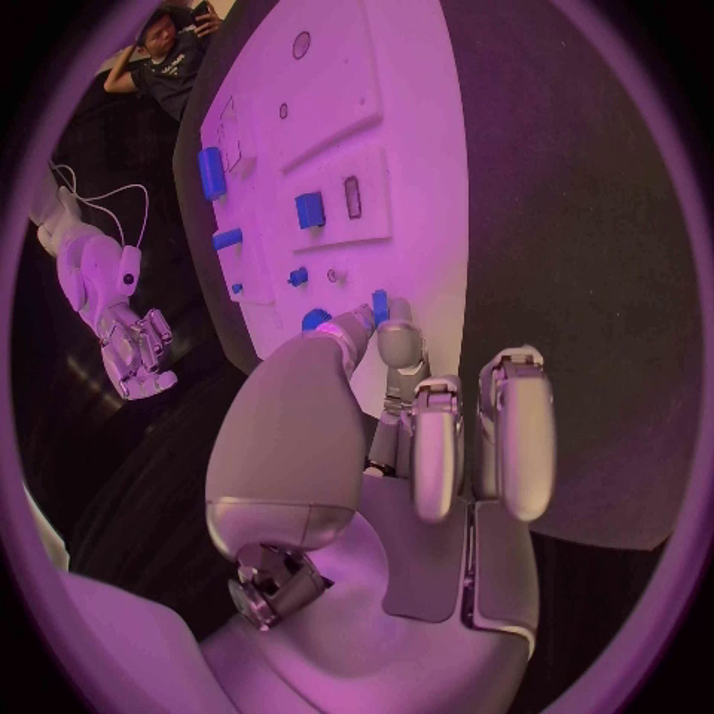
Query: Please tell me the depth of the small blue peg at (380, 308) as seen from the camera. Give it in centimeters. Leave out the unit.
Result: 14
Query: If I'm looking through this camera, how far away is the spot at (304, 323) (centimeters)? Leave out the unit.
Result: 22
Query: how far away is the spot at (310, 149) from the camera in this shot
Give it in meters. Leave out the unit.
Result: 0.13
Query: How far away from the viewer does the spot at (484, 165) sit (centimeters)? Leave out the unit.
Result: 8
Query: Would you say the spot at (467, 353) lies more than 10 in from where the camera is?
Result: no
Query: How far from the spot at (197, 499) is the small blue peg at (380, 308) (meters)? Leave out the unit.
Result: 0.65
